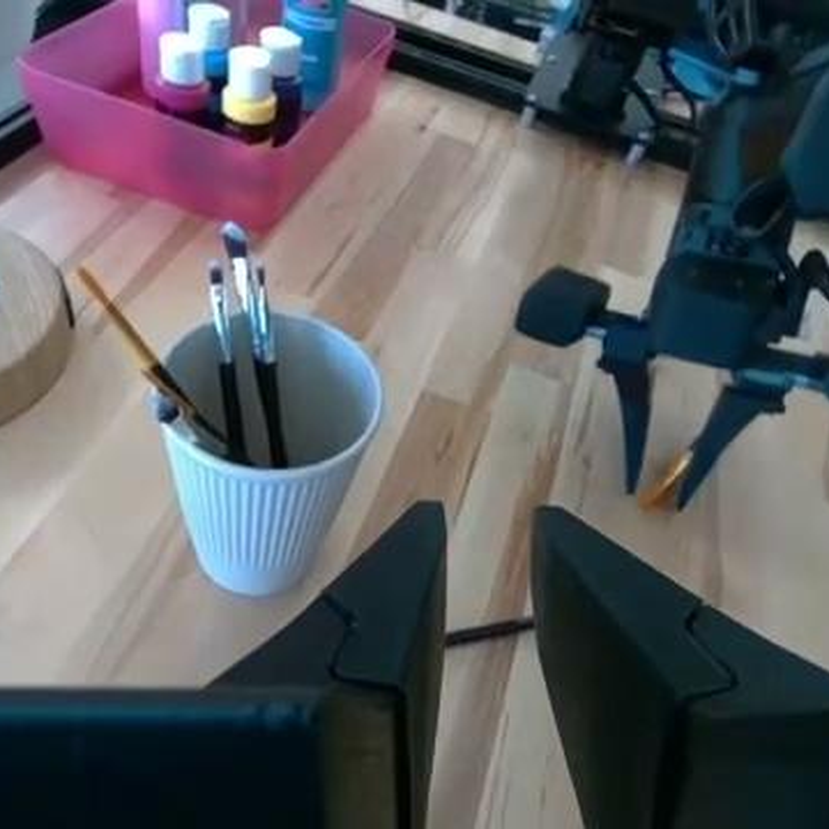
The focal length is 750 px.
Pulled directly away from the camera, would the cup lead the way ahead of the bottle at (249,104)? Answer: no
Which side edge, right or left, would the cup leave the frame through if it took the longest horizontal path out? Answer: right
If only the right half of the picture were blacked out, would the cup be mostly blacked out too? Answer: no
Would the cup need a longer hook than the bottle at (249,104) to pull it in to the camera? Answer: no
